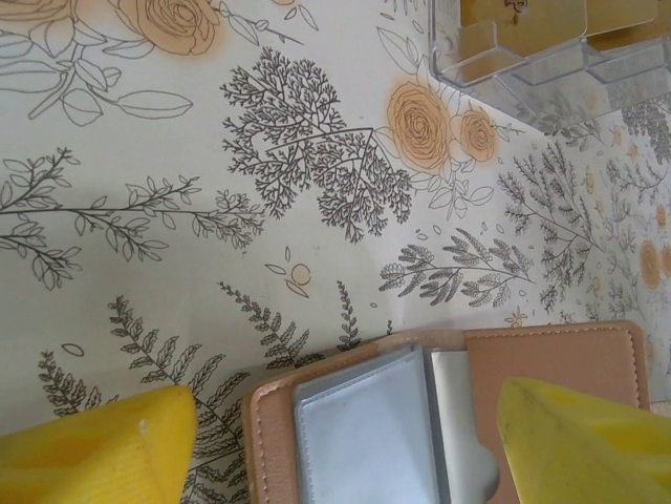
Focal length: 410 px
Does this frame include the holder?
yes
